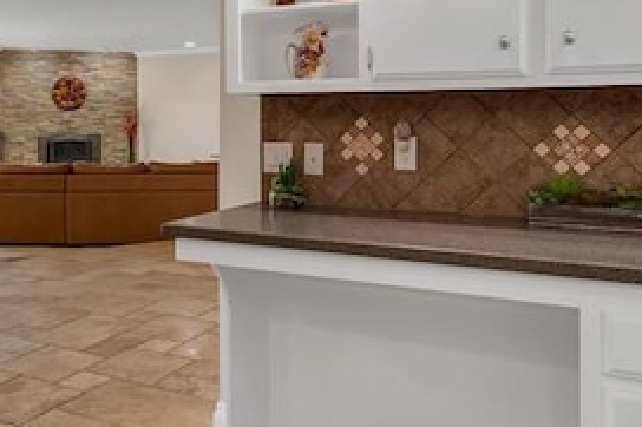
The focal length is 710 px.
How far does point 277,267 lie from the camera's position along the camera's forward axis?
217cm

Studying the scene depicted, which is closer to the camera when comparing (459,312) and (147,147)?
(459,312)

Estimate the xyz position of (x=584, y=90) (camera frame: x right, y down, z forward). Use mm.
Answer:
(806, -399, 2372)

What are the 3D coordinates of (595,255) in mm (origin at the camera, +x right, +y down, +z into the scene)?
(647, 89, 1890)

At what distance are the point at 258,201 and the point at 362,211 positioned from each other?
0.51m

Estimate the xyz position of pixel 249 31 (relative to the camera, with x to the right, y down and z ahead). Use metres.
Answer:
(-0.27, -0.69, 2.61)

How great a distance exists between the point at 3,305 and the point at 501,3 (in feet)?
13.1

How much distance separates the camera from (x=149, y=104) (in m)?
12.1

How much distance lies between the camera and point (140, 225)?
7.31 meters

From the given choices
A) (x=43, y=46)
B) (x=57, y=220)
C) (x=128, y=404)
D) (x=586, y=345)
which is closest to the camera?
(x=586, y=345)

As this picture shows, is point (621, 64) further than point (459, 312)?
No

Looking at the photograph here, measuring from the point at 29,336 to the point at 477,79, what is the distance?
10.2ft

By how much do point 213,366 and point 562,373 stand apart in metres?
1.86

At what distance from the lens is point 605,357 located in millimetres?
1845

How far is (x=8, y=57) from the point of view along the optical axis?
1071 cm

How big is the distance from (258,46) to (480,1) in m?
0.88

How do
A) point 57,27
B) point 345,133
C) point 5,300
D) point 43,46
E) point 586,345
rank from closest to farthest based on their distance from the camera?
point 586,345
point 345,133
point 5,300
point 57,27
point 43,46

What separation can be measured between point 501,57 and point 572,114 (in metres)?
0.37

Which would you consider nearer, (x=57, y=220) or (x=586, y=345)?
(x=586, y=345)

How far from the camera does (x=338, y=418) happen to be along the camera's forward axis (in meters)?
2.76

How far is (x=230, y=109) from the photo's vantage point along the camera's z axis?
3100mm

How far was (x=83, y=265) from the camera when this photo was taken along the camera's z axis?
6.17 meters

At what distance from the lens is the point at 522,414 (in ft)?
8.19
